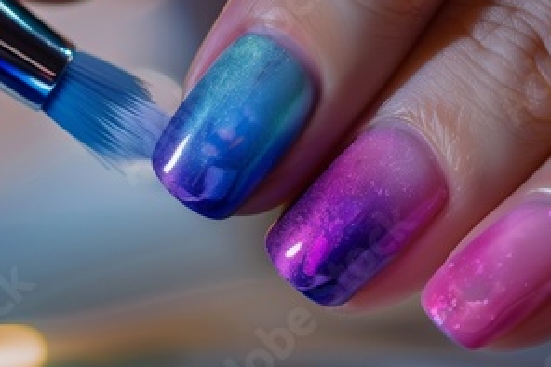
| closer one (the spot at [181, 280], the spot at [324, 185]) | The spot at [324, 185]. |
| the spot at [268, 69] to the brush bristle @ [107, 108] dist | 1.7cm. |
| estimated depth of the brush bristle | 13.6cm. |
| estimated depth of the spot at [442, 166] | 13.1cm. |
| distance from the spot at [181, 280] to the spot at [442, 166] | 4.8cm. |
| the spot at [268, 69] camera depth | 12.7cm. |
